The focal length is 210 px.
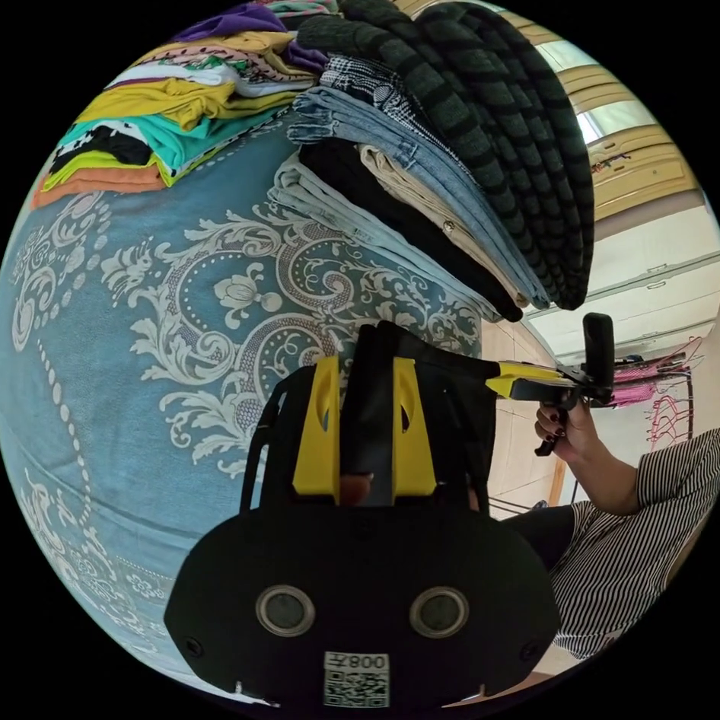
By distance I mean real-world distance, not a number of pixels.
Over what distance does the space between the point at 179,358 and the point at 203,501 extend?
11.5 cm

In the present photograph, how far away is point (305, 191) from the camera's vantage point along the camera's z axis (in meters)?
0.17

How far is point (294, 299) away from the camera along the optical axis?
18.7 centimetres

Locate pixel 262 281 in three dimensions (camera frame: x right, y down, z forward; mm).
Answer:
(-89, -72, 177)

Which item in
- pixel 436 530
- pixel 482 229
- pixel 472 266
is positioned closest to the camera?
pixel 436 530

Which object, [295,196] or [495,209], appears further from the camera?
[295,196]

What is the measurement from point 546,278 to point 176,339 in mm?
382

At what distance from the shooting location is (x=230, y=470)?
13.6 cm

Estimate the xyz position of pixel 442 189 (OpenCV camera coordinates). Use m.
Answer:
(0.071, -0.150, 0.146)

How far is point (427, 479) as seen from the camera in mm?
62

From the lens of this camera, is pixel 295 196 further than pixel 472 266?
No

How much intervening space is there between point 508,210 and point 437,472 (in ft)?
0.67

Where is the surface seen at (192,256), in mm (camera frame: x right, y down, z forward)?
(-155, -98, 151)

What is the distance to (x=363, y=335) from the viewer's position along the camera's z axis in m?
0.21

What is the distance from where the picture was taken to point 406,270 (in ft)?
0.84

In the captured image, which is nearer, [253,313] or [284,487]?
[284,487]

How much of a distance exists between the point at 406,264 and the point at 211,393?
25.2cm

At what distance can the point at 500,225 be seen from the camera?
0.16 metres

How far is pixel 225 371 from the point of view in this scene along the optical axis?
15.1cm

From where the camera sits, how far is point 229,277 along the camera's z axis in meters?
0.16

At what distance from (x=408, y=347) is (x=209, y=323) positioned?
193 millimetres

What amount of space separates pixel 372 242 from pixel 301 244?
81 mm

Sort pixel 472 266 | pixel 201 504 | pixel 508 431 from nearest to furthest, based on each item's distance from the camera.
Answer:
1. pixel 201 504
2. pixel 472 266
3. pixel 508 431
